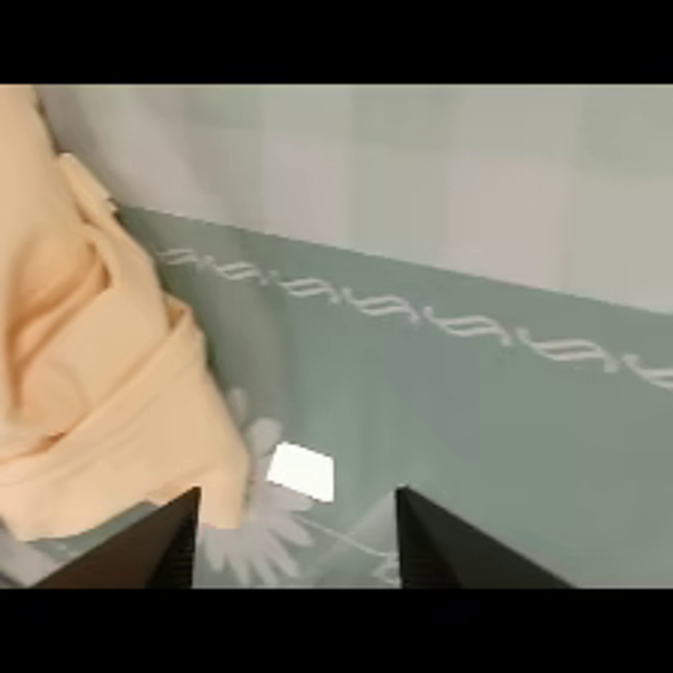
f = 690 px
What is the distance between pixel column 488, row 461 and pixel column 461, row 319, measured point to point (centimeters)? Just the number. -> 5.3
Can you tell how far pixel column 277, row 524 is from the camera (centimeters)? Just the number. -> 33.7
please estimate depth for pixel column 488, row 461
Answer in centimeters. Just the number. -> 25.2
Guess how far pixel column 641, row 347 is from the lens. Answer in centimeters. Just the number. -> 20.9
